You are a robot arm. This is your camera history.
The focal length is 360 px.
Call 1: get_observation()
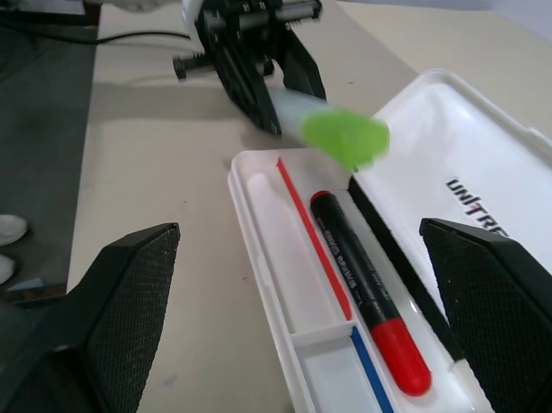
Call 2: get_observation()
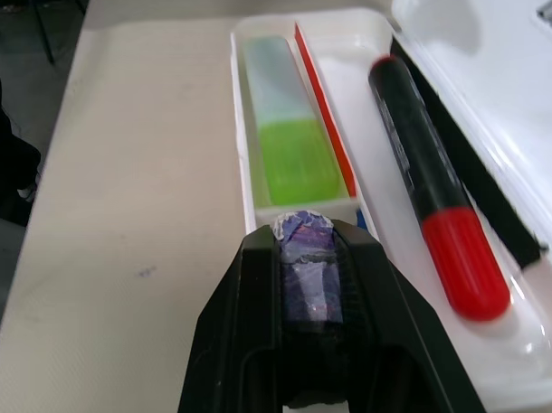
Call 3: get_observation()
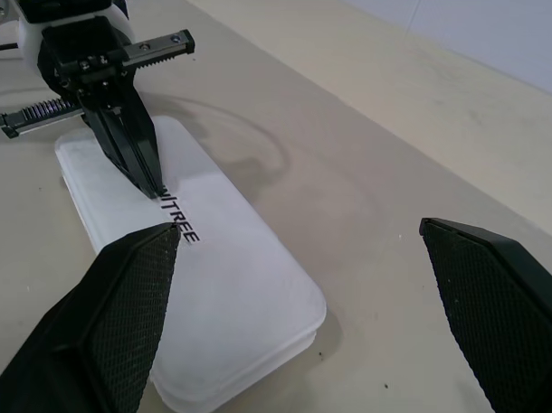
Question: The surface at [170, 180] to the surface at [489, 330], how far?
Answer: Approximately 19.6 cm.

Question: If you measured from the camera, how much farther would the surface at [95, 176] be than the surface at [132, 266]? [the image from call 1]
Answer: About 18.1 cm.

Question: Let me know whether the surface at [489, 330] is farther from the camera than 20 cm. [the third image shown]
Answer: no

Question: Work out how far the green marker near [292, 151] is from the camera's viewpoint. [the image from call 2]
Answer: The depth is 13.7 cm.

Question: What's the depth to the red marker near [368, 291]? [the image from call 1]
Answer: I'd say 19.9 cm.

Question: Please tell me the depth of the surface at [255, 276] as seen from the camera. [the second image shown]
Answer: Its depth is about 6.6 cm.

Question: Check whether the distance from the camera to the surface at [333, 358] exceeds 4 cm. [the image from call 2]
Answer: yes

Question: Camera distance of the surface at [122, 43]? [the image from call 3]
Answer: I'd estimate 20.9 cm.

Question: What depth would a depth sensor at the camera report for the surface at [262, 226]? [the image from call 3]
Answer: I'd estimate 21.7 cm.

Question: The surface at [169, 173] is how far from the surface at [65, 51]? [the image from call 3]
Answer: My estimate is 8.8 cm.

